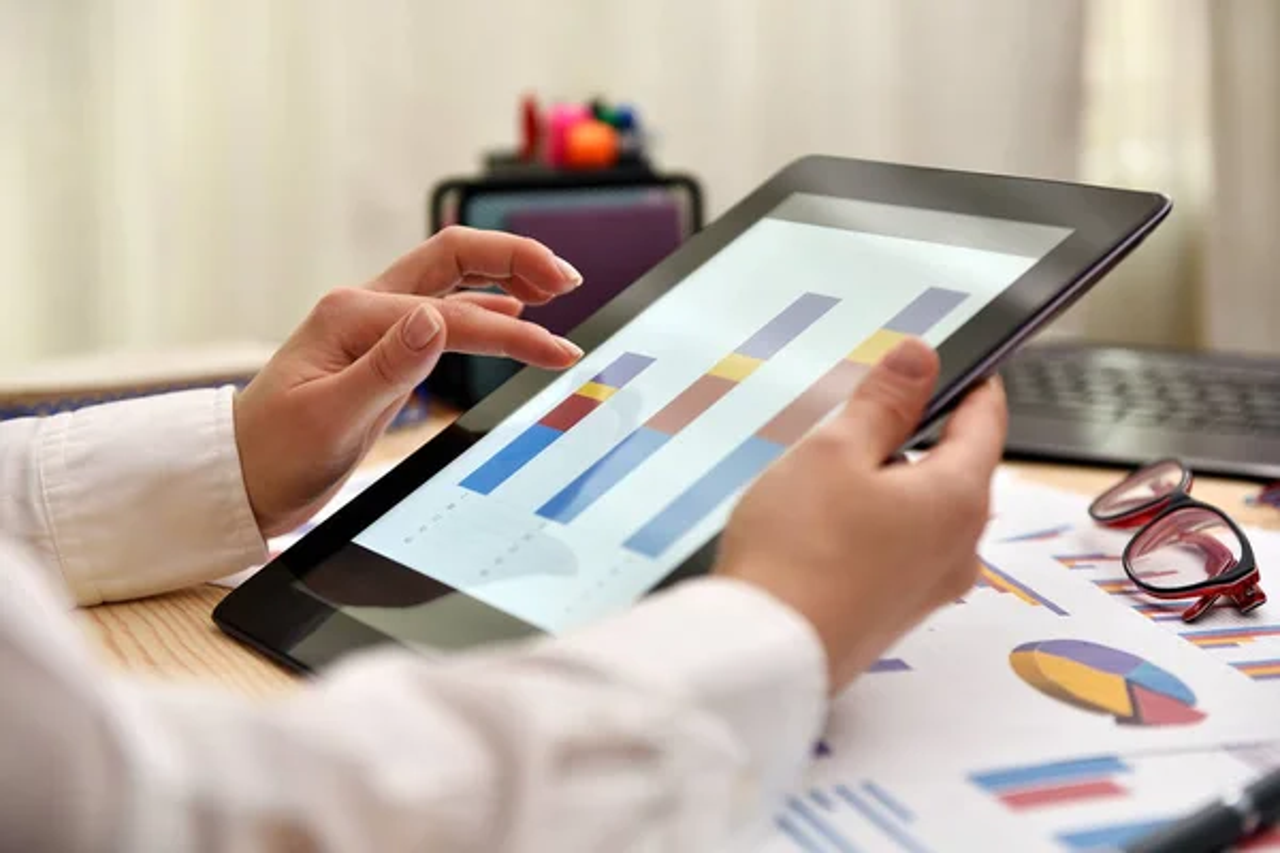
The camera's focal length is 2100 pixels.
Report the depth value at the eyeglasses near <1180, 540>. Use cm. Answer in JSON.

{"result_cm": 87.0}

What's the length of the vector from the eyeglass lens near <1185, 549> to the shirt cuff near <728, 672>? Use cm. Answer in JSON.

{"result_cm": 32.6}

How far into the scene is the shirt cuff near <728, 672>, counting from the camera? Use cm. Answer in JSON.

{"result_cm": 61.7}

